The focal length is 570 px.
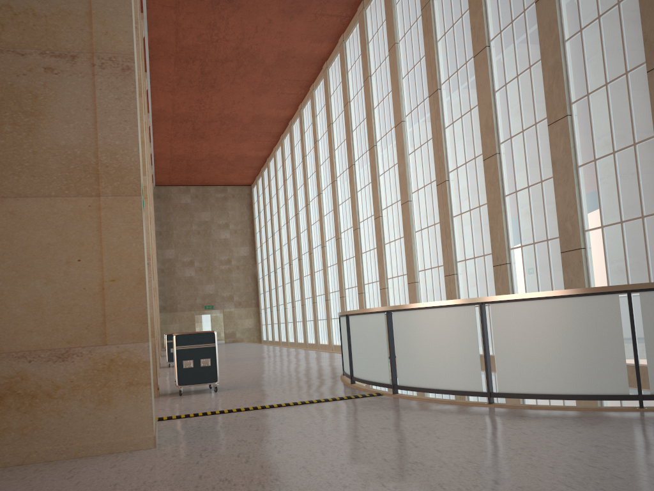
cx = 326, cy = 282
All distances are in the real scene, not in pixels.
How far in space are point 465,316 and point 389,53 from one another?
19.2 m

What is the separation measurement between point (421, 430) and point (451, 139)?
605 inches

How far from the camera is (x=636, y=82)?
12771 millimetres

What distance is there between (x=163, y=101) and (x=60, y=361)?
34.7 metres

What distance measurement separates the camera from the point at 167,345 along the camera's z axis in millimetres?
25659

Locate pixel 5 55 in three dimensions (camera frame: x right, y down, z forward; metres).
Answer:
(-4.39, -3.09, 7.71)

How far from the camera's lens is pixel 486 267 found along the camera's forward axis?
1900 cm

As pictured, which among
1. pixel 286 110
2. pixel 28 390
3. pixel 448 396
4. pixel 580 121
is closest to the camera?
pixel 28 390

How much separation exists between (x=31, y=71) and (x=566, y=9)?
43.2 feet

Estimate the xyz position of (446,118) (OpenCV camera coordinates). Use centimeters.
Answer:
(445, -611, 2109)

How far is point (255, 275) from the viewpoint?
206 feet

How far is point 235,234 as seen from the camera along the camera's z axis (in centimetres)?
6261

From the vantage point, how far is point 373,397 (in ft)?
36.6

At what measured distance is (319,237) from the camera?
38.2m

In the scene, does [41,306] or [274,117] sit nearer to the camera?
[41,306]

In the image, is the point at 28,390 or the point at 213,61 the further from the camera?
the point at 213,61

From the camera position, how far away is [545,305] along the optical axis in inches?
341

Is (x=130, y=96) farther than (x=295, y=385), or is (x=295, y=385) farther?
(x=295, y=385)

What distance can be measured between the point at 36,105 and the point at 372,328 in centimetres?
735

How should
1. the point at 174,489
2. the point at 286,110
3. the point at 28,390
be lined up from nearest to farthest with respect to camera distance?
1. the point at 174,489
2. the point at 28,390
3. the point at 286,110

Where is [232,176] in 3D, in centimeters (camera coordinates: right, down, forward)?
(-982, -1108, 5889)

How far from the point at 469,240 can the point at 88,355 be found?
1500 centimetres

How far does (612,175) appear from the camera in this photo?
13.6m
